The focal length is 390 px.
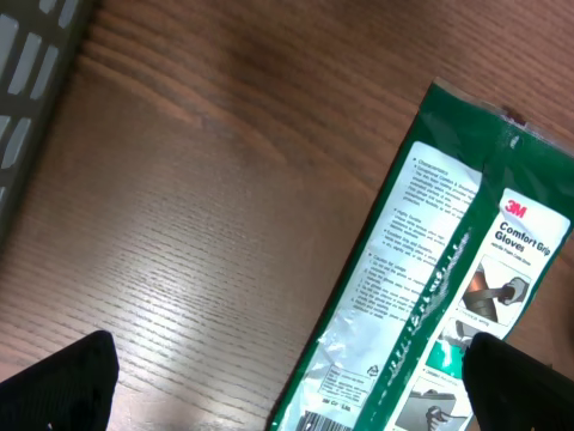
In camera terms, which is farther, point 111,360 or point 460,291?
point 460,291

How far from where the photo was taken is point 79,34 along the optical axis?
0.725 ft

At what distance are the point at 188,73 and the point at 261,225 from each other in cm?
10.5

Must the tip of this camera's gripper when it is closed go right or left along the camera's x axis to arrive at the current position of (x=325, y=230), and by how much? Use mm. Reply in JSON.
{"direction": "right", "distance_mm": 27}

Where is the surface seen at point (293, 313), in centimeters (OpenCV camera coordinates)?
(0.5, 6.7, 26.6)

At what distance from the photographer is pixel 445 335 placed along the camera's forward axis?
263 mm

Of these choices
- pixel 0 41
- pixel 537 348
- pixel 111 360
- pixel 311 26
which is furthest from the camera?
pixel 537 348

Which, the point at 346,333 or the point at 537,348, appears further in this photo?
the point at 537,348

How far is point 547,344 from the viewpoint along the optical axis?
0.290 metres

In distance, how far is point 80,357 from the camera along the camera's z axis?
0.081 m

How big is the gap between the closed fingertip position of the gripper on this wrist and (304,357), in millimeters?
181

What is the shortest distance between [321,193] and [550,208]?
158mm

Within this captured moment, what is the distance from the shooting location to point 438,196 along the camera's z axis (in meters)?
0.253

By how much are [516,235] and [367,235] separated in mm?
101

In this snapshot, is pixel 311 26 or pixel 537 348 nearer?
pixel 311 26

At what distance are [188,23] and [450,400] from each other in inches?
11.92

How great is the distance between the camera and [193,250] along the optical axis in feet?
0.832

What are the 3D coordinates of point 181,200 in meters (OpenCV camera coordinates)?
(-0.068, -0.010, 0.249)

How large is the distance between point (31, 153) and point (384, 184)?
0.214m

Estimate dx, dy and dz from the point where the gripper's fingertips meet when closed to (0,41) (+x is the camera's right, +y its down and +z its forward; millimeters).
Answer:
(-104, -97, 45)

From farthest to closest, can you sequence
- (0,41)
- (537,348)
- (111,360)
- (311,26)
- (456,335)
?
(537,348), (456,335), (311,26), (0,41), (111,360)

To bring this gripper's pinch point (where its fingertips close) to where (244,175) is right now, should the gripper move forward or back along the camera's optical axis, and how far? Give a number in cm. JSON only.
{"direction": "forward", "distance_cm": 15.5}

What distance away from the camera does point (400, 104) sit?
0.255 m

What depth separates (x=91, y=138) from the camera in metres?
0.238

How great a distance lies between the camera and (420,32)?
250 millimetres

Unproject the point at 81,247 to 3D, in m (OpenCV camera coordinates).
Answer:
(-0.131, 0.020, 0.246)

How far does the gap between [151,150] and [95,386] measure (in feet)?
0.589
